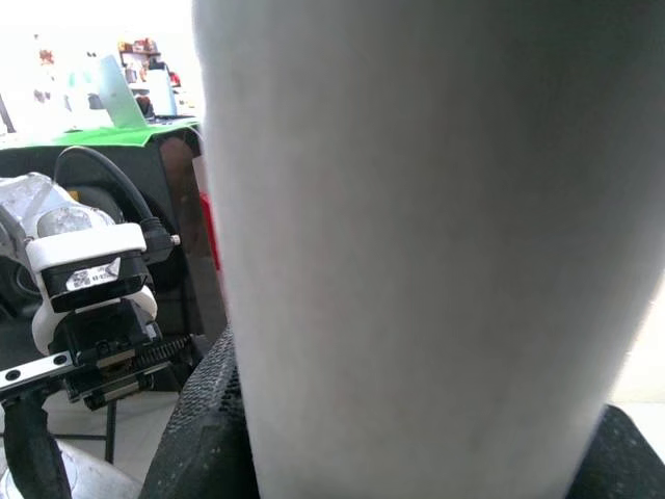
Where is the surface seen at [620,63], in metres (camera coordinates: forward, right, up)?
(0.036, 0.025, 0.016)

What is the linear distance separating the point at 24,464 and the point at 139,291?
3.53 inches

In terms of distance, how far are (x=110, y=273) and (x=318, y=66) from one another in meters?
0.19

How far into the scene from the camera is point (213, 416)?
2.46 inches

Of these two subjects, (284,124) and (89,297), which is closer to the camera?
(284,124)

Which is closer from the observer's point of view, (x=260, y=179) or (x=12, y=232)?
(x=260, y=179)

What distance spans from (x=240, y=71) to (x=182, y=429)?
50mm

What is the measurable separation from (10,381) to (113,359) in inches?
1.77

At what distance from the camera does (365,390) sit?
0.05 metres

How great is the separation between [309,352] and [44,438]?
0.21 meters

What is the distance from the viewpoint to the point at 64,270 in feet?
0.61

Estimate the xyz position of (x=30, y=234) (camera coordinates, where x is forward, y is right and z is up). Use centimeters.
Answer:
(25.7, -18.6, 0.6)

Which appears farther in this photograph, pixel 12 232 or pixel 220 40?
pixel 12 232

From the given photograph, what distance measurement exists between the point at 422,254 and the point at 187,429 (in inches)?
1.72

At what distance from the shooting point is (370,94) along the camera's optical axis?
0.04m

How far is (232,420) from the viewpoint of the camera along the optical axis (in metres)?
0.06

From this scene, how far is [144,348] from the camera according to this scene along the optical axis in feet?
0.73

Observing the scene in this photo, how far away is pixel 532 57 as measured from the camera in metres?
0.04

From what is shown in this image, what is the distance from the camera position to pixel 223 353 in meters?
0.08

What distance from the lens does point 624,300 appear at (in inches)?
1.87

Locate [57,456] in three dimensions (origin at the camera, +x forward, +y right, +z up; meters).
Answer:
(0.204, -0.134, -0.103)
